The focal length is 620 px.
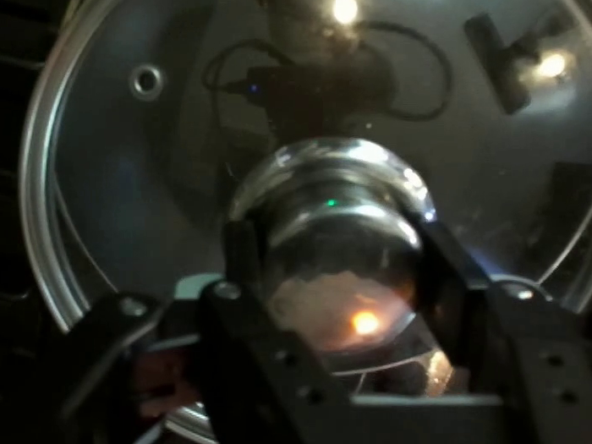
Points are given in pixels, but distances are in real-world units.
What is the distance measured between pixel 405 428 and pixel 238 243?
6.9cm

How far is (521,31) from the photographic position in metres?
0.176

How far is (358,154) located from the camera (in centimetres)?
16.7

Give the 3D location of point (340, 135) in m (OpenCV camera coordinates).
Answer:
(0.012, -0.025, 0.181)

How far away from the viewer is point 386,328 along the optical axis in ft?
0.524

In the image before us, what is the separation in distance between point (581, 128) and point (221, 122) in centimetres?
10.4

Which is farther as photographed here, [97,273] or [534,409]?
[97,273]

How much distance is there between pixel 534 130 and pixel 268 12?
85 millimetres

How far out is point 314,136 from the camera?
181mm

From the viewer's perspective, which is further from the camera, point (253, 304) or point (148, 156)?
point (148, 156)

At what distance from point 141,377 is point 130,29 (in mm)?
99

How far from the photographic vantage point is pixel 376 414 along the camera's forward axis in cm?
9.4

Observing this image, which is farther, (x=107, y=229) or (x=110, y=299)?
(x=107, y=229)

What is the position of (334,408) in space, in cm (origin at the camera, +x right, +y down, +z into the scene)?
(0.5, 2.5, 8.7)

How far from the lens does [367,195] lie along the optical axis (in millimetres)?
156

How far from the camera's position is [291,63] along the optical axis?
172 millimetres

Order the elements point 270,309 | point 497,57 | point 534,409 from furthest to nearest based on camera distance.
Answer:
1. point 497,57
2. point 270,309
3. point 534,409

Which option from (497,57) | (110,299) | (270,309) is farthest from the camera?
(497,57)

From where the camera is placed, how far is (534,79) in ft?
0.599

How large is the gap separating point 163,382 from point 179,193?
82 millimetres

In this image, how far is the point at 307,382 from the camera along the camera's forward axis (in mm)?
93

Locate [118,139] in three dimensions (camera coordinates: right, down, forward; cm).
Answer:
(-5.3, -2.4, 17.9)

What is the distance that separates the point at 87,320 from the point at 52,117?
0.083 m
